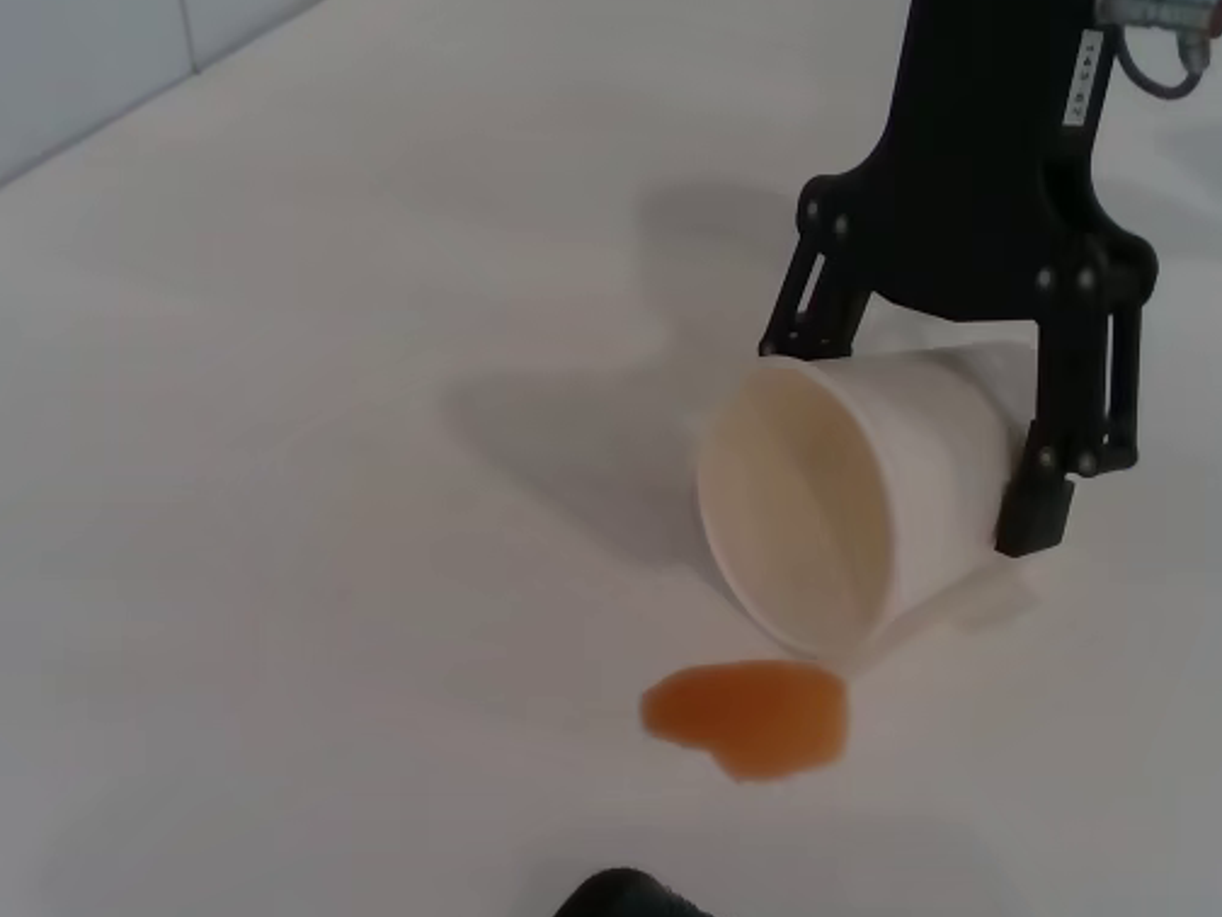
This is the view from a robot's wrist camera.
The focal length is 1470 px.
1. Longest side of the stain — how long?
4.8 centimetres
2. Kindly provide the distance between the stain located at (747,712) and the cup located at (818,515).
5.0 centimetres
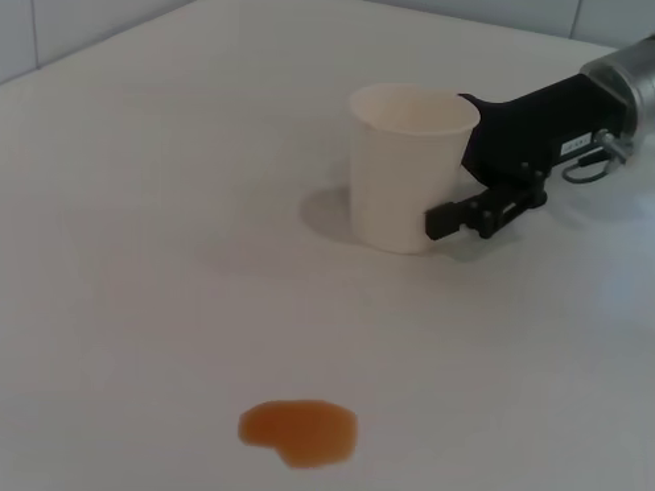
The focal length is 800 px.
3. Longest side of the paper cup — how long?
9.5 centimetres
